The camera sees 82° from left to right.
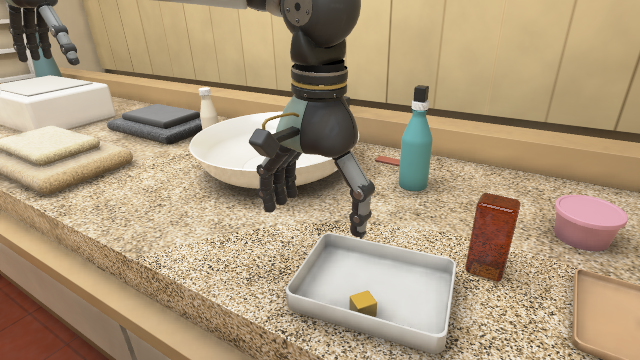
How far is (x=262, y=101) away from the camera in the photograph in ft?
4.22

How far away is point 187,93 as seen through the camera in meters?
1.47

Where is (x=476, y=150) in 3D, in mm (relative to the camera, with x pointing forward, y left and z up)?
(956, -402, 76)

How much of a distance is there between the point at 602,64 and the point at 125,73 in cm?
245.1

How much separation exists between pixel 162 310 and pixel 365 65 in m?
1.12

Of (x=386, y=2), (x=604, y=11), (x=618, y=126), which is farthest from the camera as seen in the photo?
(x=386, y=2)

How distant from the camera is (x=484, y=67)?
1214 mm

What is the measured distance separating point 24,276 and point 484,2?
2180mm

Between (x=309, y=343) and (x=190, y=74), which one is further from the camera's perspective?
(x=190, y=74)

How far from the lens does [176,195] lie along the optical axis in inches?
33.79

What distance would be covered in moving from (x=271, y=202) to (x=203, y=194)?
0.43m

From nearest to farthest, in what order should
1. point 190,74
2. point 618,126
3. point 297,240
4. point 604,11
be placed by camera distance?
point 297,240 < point 604,11 < point 618,126 < point 190,74

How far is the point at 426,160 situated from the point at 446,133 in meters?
0.21

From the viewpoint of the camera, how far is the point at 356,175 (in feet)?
1.33

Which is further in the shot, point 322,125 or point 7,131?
point 7,131

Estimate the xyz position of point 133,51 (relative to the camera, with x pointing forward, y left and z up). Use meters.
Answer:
(2.156, 1.081, 0.745)

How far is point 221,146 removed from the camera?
1026mm

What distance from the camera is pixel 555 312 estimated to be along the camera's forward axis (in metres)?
0.52

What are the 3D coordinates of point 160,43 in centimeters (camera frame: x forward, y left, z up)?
(200.5, 86.0, 73.6)

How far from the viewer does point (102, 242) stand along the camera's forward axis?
69.9cm

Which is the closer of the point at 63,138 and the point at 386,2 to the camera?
the point at 63,138

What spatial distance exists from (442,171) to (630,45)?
2.088 feet

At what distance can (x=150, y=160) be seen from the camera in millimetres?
1050
